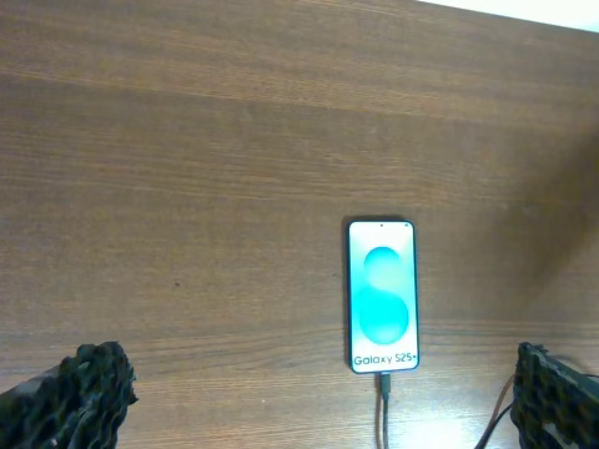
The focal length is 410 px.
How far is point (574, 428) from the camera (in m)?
0.077
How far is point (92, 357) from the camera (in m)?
0.083
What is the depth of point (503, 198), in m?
0.488
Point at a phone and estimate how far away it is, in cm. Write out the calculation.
Pixel: (383, 282)
Opposite edges: (380, 221), (384, 371)
Size in pixels = sqrt((384 - 380)**2 + (371 - 221)**2) = 150 px
Physical size ~ 15.6 cm
Distance = focal length * physical size / size in pixels = 410 * 15.6 / 150 = 42.6 cm
